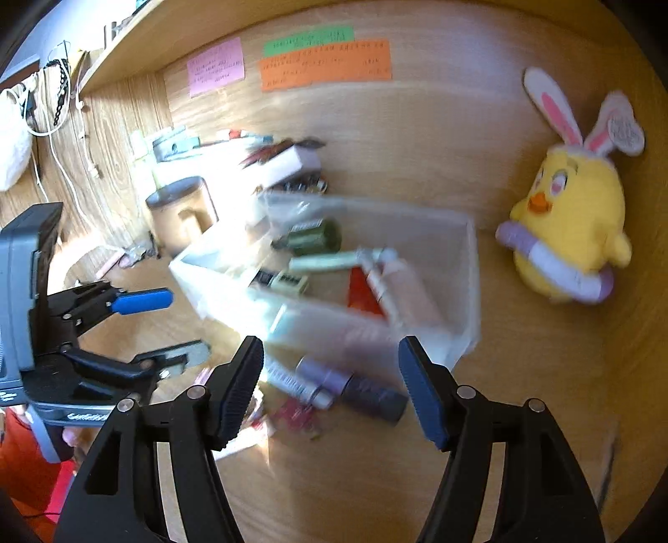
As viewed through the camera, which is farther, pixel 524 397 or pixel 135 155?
pixel 135 155

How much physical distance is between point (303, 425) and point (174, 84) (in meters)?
0.62

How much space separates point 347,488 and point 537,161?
0.42 metres

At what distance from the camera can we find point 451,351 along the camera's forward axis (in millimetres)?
136

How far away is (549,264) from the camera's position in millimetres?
171

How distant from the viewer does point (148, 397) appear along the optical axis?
0.334ft

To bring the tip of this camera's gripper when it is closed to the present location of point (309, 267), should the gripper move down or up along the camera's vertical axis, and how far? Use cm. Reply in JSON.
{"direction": "up", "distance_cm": 4.8}

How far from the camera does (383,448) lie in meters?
0.15

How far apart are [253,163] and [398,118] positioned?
0.22 m

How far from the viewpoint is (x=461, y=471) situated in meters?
0.04

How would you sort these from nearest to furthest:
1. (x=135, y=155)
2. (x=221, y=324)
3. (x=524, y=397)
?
(x=524, y=397), (x=221, y=324), (x=135, y=155)

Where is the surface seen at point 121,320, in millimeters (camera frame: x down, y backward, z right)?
(59, -269, -290)

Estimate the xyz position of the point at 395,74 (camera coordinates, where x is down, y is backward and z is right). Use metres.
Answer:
(-0.268, -0.254, 0.087)

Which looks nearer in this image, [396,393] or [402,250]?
[396,393]

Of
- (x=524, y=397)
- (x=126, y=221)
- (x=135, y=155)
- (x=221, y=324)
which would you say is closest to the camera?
(x=524, y=397)

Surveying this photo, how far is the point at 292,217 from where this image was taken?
0.33 metres

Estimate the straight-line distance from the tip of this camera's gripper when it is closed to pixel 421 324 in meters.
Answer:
0.08

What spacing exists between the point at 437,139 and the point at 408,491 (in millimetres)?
384

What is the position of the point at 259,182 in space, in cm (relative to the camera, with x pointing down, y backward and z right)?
(-14.7, -37.2, -10.9)

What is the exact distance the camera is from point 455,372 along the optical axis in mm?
188

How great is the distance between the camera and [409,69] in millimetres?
242

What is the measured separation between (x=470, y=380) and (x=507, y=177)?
0.915ft

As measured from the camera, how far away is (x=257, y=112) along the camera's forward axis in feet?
1.19

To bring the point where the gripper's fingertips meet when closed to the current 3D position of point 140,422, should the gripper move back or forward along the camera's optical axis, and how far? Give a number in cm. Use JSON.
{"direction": "back", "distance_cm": 7.4}

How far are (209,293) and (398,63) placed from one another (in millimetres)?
356

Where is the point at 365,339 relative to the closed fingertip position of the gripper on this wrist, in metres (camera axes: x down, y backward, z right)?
(0.004, -0.034, 0.022)

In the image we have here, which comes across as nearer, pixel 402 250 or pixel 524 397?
pixel 524 397
